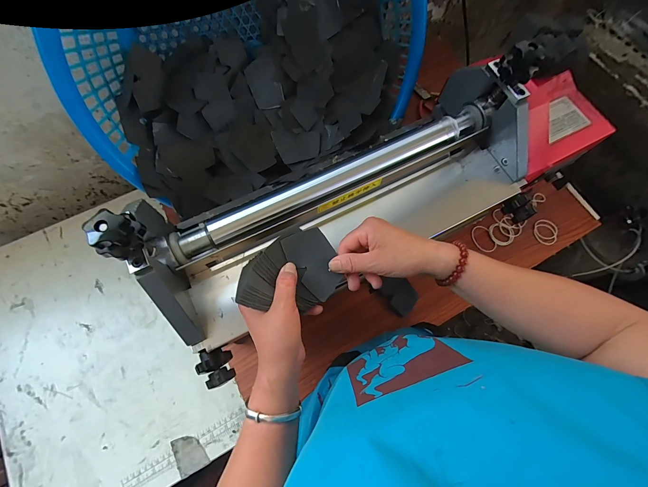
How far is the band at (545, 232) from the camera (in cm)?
66.0
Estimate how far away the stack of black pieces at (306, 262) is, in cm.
34.5
